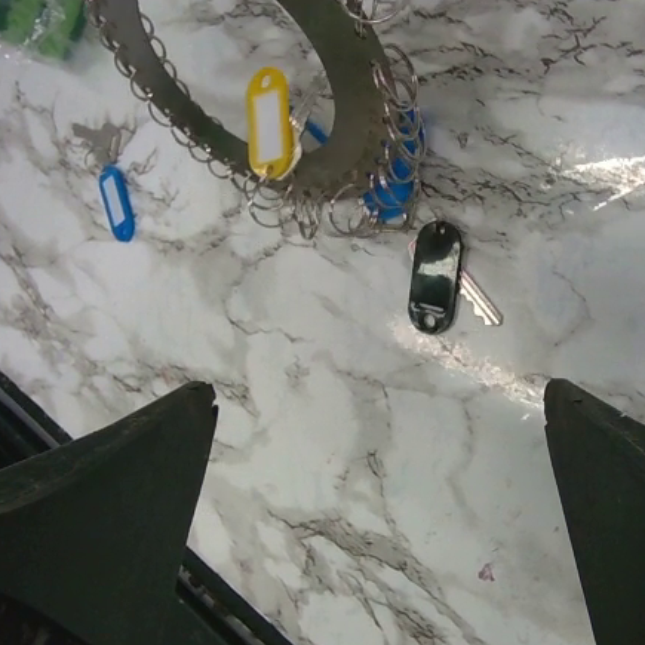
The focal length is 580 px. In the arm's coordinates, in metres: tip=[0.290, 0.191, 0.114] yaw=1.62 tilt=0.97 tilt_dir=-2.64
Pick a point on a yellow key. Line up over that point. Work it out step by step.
Yellow key: at (269, 94)
Going straight down, the gripper lands at: (517, 356)
Error right in the picture ≈ -0.081 m
Error up in the picture ≈ 0.104 m
Picture right, in the arm's axes = (cos(yaw), sin(yaw)) = (cos(1.62), sin(1.62)) = (-0.049, 0.999)
Picture up, in the arm's axes = (-sin(yaw), cos(yaw)) = (-0.999, -0.049)
Move = error right × picture right + error up × picture up = -0.081 × (-0.049, 0.999) + 0.104 × (-0.999, -0.049) = (-0.100, -0.086) m
New position = tip + move = (0.290, 0.191) + (-0.100, -0.086) = (0.190, 0.105) m
Length of the move = √((-0.100)² + (-0.086)²) = 0.132 m
Lined up already (within 0.02 m)? 0.132 ≥ 0.02, so no
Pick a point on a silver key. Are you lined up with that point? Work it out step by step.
Silver key: at (470, 289)
Going straight down, the gripper lands at: (517, 356)
Error right in the picture ≈ -0.020 m
Error up in the picture ≈ 0.027 m
Picture right, in the arm's axes = (cos(yaw), sin(yaw)) = (cos(1.62), sin(1.62)) = (-0.049, 0.999)
Picture up, in the arm's axes = (-sin(yaw), cos(yaw)) = (-0.999, -0.049)
Move = error right × picture right + error up × picture up = -0.020 × (-0.049, 0.999) + 0.027 × (-0.999, -0.049) = (-0.026, -0.021) m
New position = tip + move = (0.290, 0.191) + (-0.026, -0.021) = (0.264, 0.170) m
Length of the move = √((-0.026)² + (-0.021)²) = 0.033 m
Lined up (within 0.02 m)? 0.033 ≥ 0.02, so no
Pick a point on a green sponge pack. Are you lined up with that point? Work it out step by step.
Green sponge pack: at (12, 0)
Going straight down, the gripper lands at: (517, 356)
Error right in the picture ≈ -0.287 m
Error up in the picture ≈ 0.197 m
Picture right, in the arm's axes = (cos(yaw), sin(yaw)) = (cos(1.62), sin(1.62)) = (-0.049, 0.999)
Picture up, in the arm's axes = (-sin(yaw), cos(yaw)) = (-0.999, -0.049)
Move = error right × picture right + error up × picture up = -0.287 × (-0.049, 0.999) + 0.197 × (-0.999, -0.049) = (-0.183, -0.296) m
New position = tip + move = (0.290, 0.191) + (-0.183, -0.296) = (0.107, -0.105) m
Length of the move = √((-0.183)² + (-0.296)²) = 0.348 m
Lined up (within 0.02 m)? 0.348 ≥ 0.02, so no
